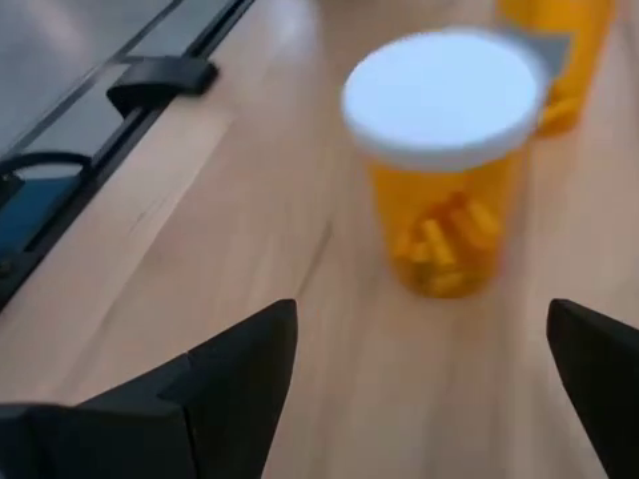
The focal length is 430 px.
Lining up with the white cap — what's the left/right and up/down move for the gripper? 4 mm to the right, 53 mm up
How much more must the gripper move forward for its fingers to be level with the white cap? 6 mm
